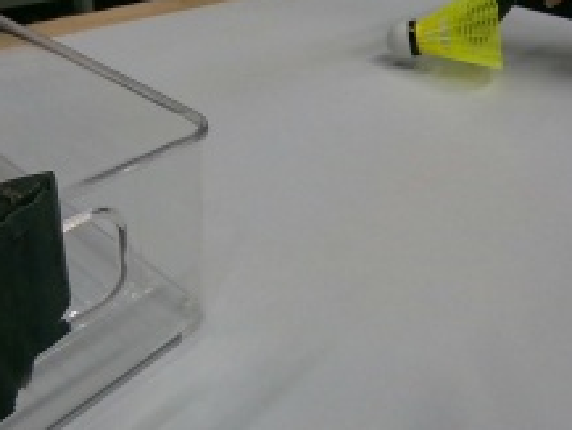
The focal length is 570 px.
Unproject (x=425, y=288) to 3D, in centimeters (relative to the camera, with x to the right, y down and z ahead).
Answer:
(5.6, 2.9, 23.2)

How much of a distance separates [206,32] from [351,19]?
0.462ft

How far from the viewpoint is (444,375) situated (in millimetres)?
198

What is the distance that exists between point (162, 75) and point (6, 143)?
0.438ft

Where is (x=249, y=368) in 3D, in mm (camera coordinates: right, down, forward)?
(-12, 51, 195)

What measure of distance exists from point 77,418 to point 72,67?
0.117m

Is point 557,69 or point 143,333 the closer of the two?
point 143,333

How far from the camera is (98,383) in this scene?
0.184 m

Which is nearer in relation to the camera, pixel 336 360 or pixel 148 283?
pixel 148 283

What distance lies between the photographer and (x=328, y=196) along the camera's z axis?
0.281 meters

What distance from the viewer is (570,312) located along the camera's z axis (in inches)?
8.94

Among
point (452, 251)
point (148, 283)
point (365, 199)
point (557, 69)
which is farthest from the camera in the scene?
point (557, 69)

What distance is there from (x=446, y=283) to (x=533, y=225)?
0.068 meters

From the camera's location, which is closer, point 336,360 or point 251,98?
point 336,360

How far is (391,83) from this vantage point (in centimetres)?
40.1

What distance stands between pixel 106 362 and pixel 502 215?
0.636 feet

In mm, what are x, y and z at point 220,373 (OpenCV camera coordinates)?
(-22, 52, 193)

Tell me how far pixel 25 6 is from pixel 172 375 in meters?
1.915

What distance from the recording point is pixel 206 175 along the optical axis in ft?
0.944

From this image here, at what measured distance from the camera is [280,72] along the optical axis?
15.89 inches

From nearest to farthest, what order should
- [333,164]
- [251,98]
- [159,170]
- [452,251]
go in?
1. [159,170]
2. [452,251]
3. [333,164]
4. [251,98]

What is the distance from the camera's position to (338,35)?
0.475m

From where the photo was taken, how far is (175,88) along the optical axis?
0.369 meters
